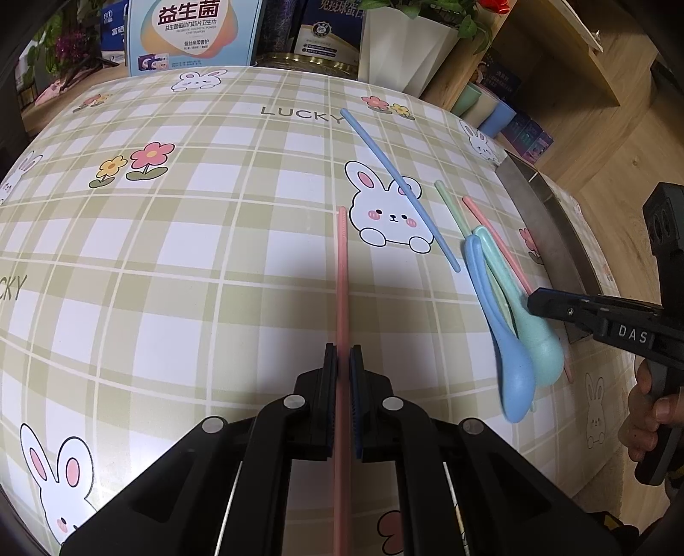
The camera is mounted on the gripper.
Determine the additional camera distance of the surface at (x=169, y=218) over the surface at (x=312, y=483). In centimeters, please. -> 4.2
Determine the additional camera distance of the surface at (x=494, y=173) over the surface at (x=381, y=484). In centimeters, please. -> 22.1
Determine the additional camera distance of the surface at (x=560, y=326) over the surface at (x=184, y=347). In centimeters, please. -> 9.8
